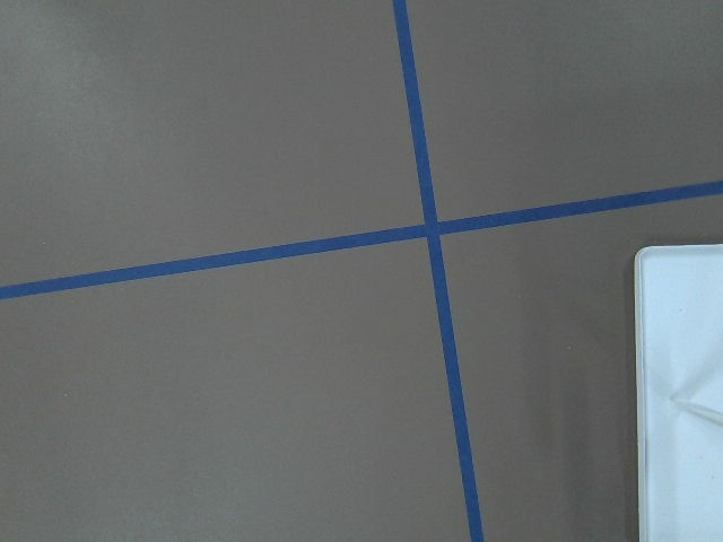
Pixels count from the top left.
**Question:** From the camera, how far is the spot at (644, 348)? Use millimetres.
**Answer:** Close to 402 mm.

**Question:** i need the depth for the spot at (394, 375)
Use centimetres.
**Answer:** I'd estimate 41.2 cm.

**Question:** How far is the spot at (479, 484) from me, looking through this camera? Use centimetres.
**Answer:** Looks like 41.0 cm.

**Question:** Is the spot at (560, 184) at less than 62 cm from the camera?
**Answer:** yes

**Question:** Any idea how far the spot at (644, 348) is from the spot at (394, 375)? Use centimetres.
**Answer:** approx 19.2 cm

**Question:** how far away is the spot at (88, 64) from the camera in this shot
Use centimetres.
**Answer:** 42.1 cm from the camera.

